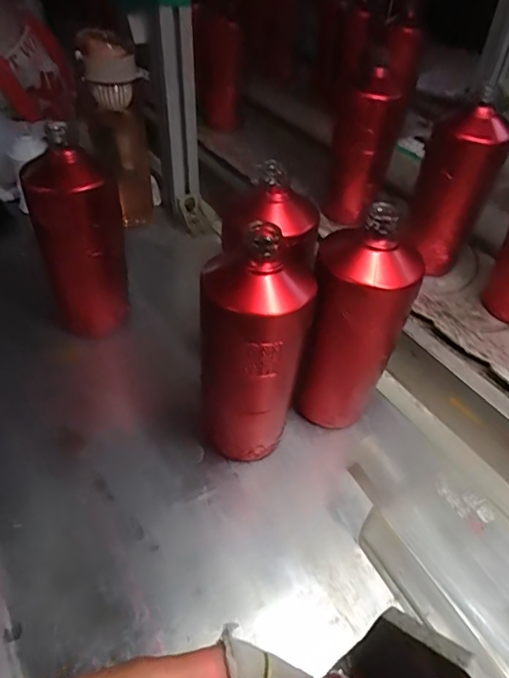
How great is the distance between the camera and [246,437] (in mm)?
409

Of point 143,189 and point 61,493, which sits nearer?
point 61,493

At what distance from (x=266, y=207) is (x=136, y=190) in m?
0.425

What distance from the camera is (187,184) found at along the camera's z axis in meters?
0.714

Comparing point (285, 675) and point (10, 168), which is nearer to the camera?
point (285, 675)

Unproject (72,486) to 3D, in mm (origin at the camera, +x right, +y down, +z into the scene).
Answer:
(-154, 124, 405)

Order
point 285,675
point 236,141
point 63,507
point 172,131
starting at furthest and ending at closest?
point 236,141, point 172,131, point 63,507, point 285,675

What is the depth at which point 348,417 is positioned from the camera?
470 millimetres

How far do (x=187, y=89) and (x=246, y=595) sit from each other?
0.598 meters

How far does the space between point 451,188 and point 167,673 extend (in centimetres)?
53.2

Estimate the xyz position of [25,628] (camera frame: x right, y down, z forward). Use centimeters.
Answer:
(-15.6, 19.7, 32.7)

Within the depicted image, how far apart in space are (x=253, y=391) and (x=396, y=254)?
14.9 centimetres

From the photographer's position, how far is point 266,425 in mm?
406

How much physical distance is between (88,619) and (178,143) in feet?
1.946

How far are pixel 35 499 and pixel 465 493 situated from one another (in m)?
0.347

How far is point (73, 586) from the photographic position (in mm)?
348

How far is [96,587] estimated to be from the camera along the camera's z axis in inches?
13.75

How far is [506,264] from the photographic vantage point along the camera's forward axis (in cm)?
53.6

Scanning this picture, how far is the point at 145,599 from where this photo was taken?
1.141 feet

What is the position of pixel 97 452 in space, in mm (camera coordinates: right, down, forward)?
(-141, 103, 433)

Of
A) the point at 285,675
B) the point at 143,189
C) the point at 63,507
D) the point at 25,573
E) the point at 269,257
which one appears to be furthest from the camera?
the point at 143,189

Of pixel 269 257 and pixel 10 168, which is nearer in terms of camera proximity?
pixel 269 257

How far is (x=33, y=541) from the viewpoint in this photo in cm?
37.1
